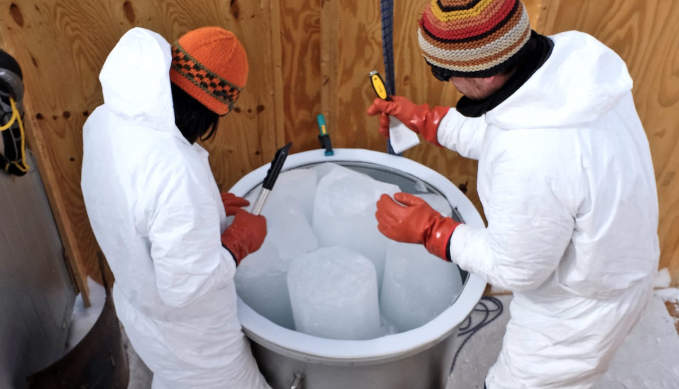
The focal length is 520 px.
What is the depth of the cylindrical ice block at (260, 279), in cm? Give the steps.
Edge pixels: (268, 240), (274, 323)
Actual size ≈ 21.2 cm
Size in pixels = √((274 − 268)² + (323 − 240)²) = 83 px
Depth = focal length × actual size ÷ size in pixels = 520 × 21.2 ÷ 83 = 132.8 cm
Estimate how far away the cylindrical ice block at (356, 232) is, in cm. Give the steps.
Edge pixels: (397, 186), (378, 285)
Actual size ≈ 27.8 cm
Size in pixels = √((397 − 378)² + (285 − 186)²) = 101 px
Depth = focal length × actual size ÷ size in pixels = 520 × 27.8 ÷ 101 = 143.1 cm
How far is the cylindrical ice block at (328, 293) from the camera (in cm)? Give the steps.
Edge pixels: (288, 291), (378, 291)
Actual size ≈ 20.9 cm
Size in pixels = 378 − 288 = 90 px
Depth = focal length × actual size ÷ size in pixels = 520 × 20.9 ÷ 90 = 120.8 cm
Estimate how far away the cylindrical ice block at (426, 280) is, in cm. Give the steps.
Edge pixels: (403, 243), (403, 331)
Actual size ≈ 22.8 cm
Size in pixels = 331 − 243 = 88 px
Depth = focal length × actual size ÷ size in pixels = 520 × 22.8 ÷ 88 = 134.7 cm
